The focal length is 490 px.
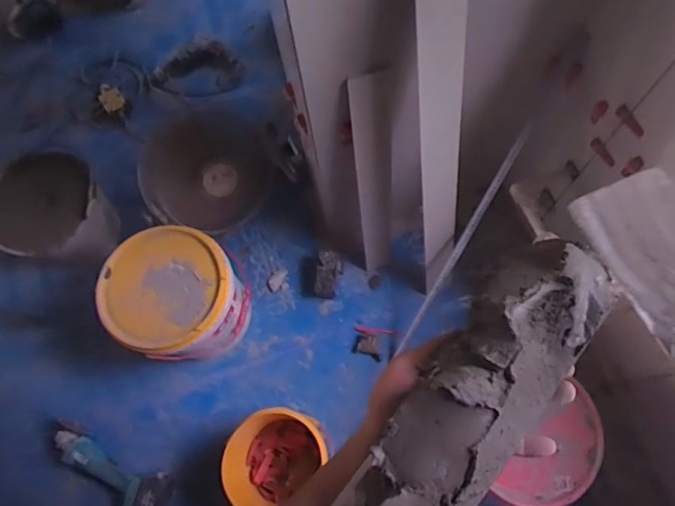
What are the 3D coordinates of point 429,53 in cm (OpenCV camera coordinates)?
(15.1, -32.6, 79.5)

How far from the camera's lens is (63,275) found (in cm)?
147.8

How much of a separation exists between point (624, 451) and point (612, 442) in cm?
3.9

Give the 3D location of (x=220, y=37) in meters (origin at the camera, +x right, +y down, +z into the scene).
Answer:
(-0.458, -0.853, 1.976)

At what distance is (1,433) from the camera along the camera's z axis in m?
1.391

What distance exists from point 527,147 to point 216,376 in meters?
1.077

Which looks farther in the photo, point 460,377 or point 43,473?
point 43,473

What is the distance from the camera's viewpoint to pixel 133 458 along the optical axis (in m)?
1.337

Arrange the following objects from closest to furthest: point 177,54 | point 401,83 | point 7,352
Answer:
point 401,83, point 7,352, point 177,54

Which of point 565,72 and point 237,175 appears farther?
point 237,175

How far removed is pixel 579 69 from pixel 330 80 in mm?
576

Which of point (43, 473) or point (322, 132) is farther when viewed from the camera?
point (43, 473)

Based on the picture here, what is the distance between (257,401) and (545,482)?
0.802 metres

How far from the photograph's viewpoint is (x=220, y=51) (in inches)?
71.34

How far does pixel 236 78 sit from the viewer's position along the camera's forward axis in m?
1.835

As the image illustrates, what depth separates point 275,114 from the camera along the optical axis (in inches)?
59.44

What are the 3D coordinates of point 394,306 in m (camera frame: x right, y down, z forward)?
(0.183, 0.171, 1.562)

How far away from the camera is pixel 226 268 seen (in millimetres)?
1209

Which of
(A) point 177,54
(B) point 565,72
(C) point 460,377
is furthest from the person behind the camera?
(A) point 177,54

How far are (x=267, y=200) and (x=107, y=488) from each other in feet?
2.917

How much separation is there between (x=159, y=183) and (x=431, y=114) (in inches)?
29.45

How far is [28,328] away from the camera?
58.50 inches

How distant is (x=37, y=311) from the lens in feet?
4.877
